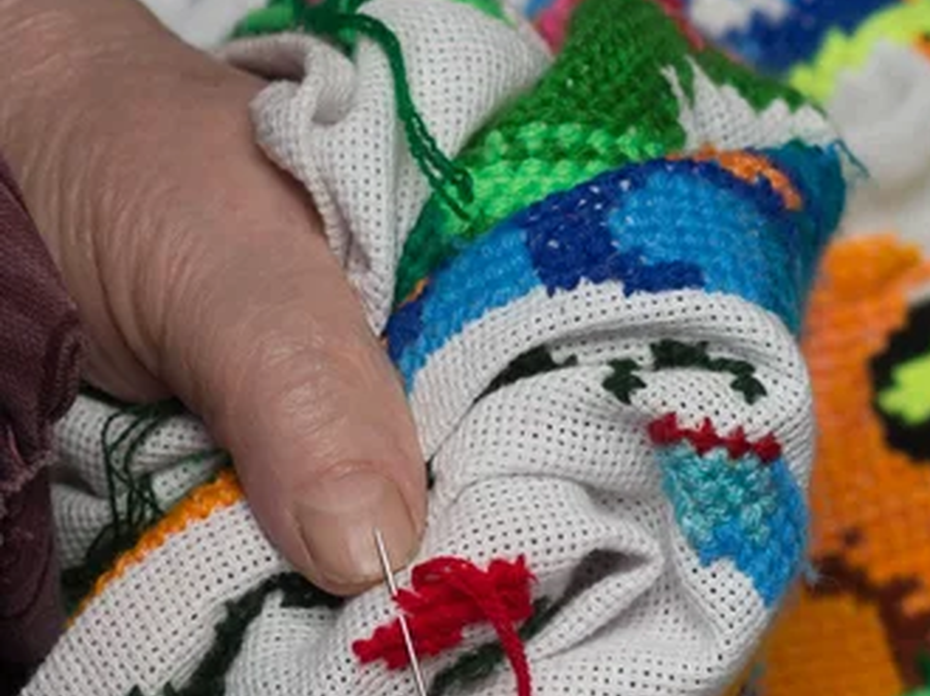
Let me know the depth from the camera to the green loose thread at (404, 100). approximately 38.9 centimetres
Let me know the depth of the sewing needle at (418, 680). approximately 36.9 centimetres
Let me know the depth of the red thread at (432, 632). approximately 36.9 centimetres
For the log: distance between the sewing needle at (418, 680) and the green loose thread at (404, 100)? approximately 7.9 centimetres
